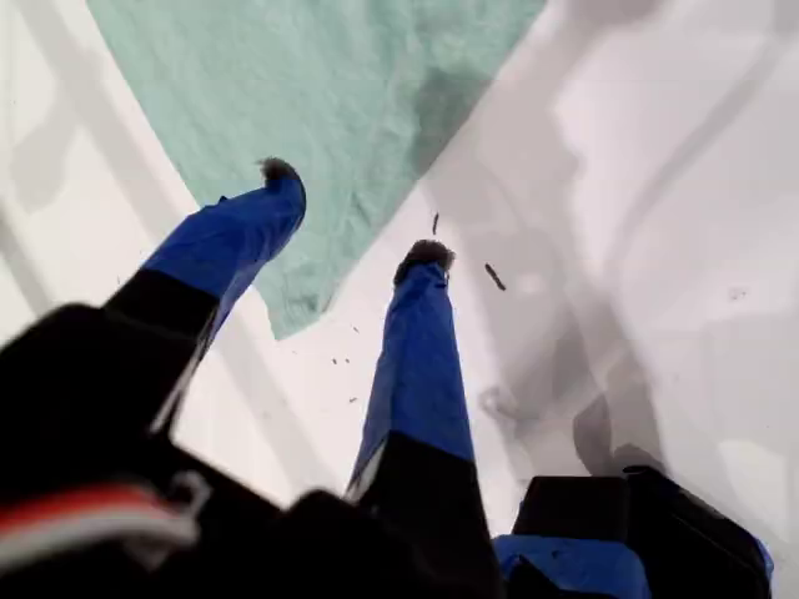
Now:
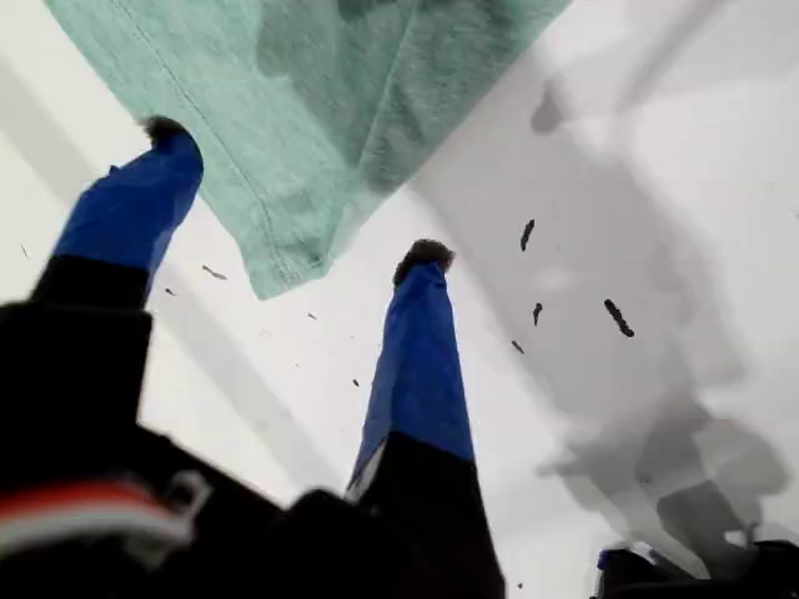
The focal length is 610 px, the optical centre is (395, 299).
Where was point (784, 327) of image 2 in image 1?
[611, 265]
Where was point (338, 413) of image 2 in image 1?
[323, 394]
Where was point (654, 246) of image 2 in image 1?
[528, 215]
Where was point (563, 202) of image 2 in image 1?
[474, 191]
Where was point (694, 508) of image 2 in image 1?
[585, 442]
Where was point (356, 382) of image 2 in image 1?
[338, 360]
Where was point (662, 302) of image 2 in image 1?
[538, 256]
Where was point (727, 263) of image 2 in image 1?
[571, 222]
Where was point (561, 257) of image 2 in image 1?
[475, 230]
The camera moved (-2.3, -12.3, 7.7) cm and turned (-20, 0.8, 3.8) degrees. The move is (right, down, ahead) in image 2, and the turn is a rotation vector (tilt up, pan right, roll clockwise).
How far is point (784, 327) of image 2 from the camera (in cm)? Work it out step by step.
In image 1: (611, 265)
Lens distortion: small
Without the rotation = (611, 265) rotated by (20, -0.8, -3.8) degrees = (610, 23)
Parallax in y = 23 - 327 = -304 px
Pixels from centre = 23 - 299 = -276 px
Depth = (focal length * move down - pixels from centre * move ahead) / parallax = (610 * (-12.3) - (-276) * 7.7) / (-304) = (-7503 - (-2125.2)) / (-304) = -5377.8 / (-304) = 17.7 cm
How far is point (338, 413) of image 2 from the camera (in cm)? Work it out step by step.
In image 1: (323, 394)
Lens distortion: small
Without the rotation = (323, 394) rotated by (20, -0.8, -3.8) degrees = (313, 184)
Parallax in y = 184 - 413 = -229 px
Pixels from centre = 184 - 299 = -115 px
Depth = (focal length * move down - pixels from centre * move ahead) / parallax = (610 * (-12.3) - (-115) * 7.7) / (-229) = (-7503 - (-885.5)) / (-229) = -6617.5 / (-229) = 28.9 cm
